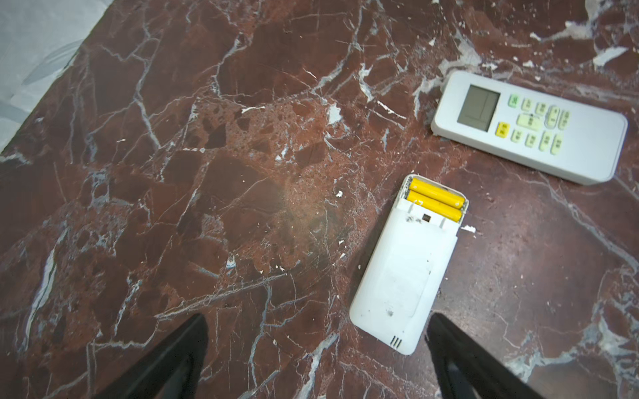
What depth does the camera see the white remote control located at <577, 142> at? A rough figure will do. 17 cm
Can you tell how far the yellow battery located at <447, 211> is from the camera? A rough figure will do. 18 cm
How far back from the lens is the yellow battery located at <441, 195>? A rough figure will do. 19 cm
